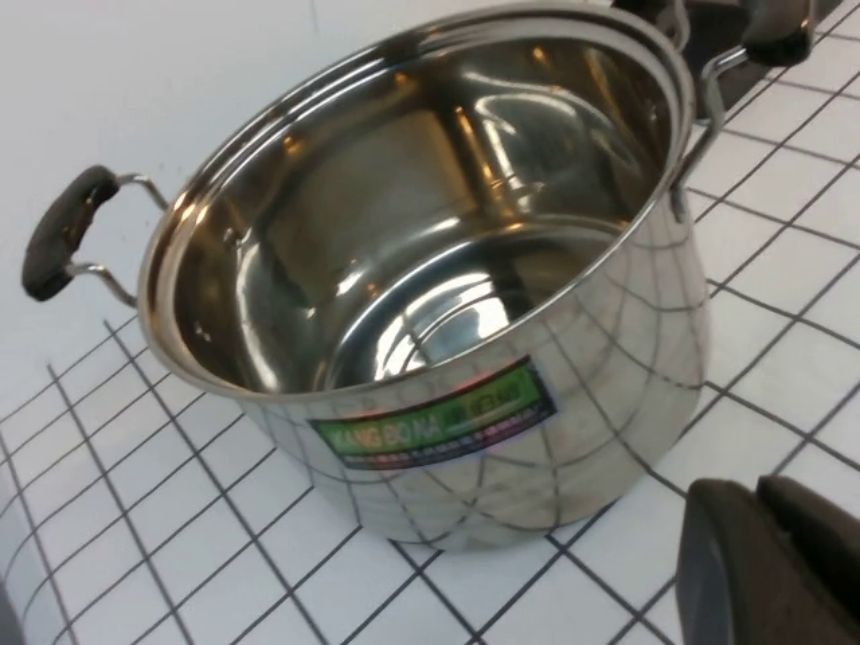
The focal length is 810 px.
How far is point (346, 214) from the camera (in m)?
0.453
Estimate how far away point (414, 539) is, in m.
0.355
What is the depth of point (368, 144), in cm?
43.7
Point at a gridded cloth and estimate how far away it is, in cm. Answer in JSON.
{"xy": [159, 524], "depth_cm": 44.1}
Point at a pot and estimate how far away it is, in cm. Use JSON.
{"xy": [432, 268], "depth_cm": 47.4}
